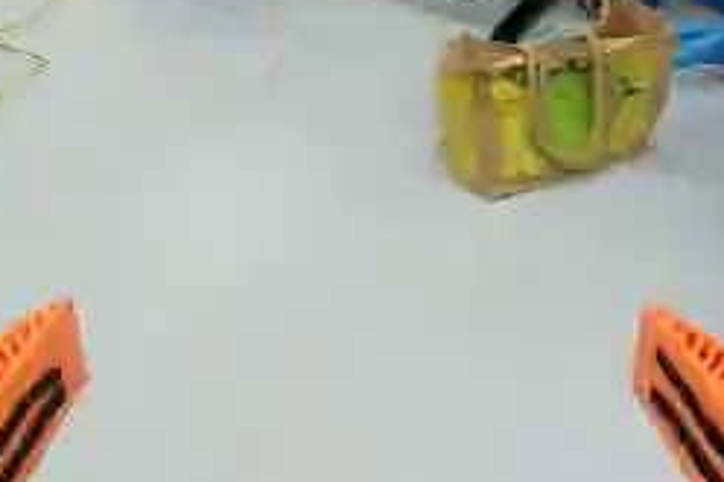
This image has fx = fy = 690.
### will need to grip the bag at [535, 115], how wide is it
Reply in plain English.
To fit around the bag at [535, 115], the fingers should spread 0.9 feet.

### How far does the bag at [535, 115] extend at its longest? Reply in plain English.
The span of the bag at [535, 115] along its longest direction is 1.6 feet.

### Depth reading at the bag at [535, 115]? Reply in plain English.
The bag at [535, 115] has a depth from the camera of 4.7 feet.

